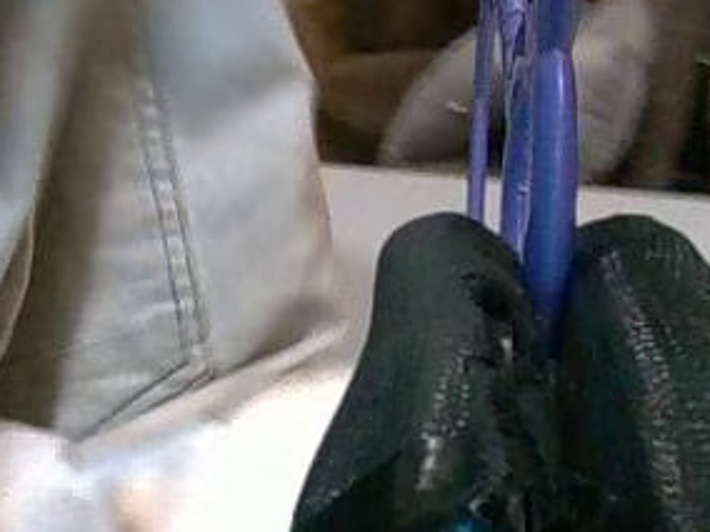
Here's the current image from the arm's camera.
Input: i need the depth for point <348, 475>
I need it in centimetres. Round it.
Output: 7 centimetres
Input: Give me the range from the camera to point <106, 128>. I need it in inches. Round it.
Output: 12 inches
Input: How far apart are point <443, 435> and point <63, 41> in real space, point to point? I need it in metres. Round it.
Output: 0.26 metres
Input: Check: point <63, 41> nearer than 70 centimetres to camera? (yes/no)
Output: Yes
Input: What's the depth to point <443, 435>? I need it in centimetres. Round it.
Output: 6 centimetres
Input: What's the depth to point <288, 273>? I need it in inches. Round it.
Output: 13 inches
